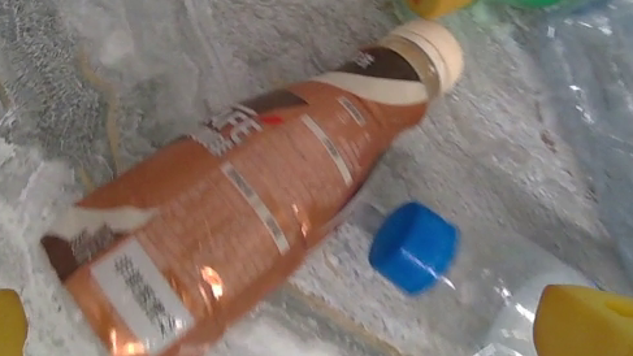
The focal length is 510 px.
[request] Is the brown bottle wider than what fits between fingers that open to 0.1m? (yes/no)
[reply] no
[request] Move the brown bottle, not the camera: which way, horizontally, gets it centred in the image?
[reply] right
